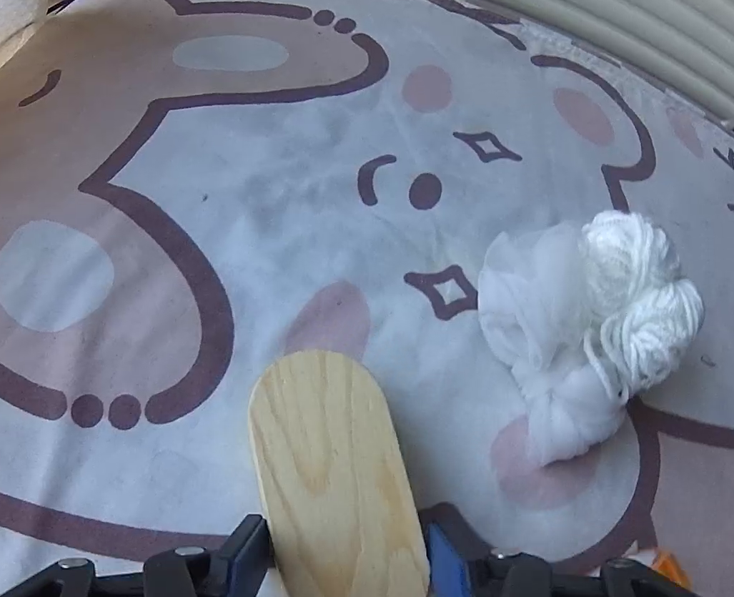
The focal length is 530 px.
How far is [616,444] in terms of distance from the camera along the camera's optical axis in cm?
20.0

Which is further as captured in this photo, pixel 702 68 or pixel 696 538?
pixel 702 68

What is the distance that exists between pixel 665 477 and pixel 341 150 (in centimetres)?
20.9

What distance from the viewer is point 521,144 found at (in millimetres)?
283

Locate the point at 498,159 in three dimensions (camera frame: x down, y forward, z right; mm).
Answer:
(-75, 270, 69)

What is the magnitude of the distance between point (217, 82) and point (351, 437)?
21.2cm

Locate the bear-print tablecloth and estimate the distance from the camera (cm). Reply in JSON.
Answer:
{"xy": [207, 120], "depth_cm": 24.8}

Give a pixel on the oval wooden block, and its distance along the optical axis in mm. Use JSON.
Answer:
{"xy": [336, 499], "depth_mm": 136}

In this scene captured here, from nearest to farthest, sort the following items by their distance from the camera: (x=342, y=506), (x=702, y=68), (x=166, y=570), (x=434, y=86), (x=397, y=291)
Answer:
(x=166, y=570)
(x=342, y=506)
(x=397, y=291)
(x=434, y=86)
(x=702, y=68)

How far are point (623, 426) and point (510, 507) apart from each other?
0.07 meters

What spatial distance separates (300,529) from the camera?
131mm

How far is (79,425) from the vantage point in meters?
0.16

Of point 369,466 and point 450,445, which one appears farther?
point 450,445

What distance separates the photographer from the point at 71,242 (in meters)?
0.20

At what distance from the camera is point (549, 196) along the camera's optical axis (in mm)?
265

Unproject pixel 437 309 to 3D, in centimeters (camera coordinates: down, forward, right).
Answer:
(0.4, 21.3, 2.8)

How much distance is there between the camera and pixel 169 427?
0.557ft

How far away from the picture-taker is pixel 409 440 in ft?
0.60

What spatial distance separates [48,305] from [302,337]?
0.10m
